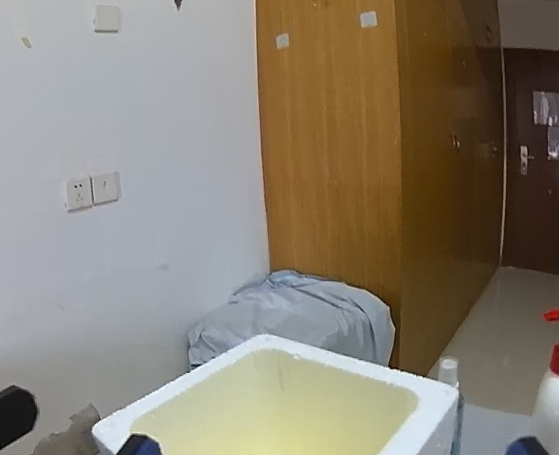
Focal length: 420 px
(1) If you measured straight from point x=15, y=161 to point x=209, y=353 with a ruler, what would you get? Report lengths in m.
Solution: 0.85
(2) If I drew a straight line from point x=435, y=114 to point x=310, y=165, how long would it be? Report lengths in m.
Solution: 0.58
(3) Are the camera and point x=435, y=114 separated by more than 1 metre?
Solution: yes
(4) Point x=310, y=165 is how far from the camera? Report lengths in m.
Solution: 1.56
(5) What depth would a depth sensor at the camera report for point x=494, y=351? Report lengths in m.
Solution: 1.94
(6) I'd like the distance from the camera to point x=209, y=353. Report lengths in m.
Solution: 1.29
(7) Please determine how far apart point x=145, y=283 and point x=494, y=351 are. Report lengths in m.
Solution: 1.79
